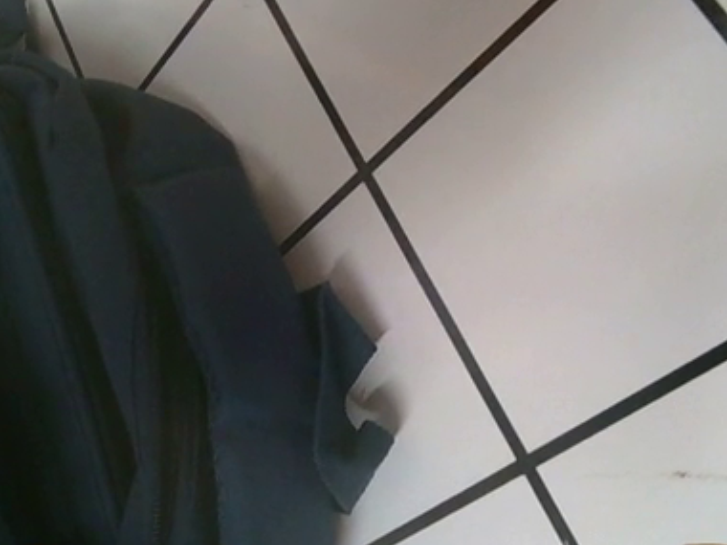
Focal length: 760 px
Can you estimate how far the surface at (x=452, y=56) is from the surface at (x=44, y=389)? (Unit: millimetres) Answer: 159 millimetres
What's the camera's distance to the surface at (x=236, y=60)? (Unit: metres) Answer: 0.275 metres
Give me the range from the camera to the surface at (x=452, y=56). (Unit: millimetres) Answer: 220 millimetres
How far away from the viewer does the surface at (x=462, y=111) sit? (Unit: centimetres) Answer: 21.7 centimetres
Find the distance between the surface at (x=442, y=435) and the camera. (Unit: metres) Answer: 0.217 metres
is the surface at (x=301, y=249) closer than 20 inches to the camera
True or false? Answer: True
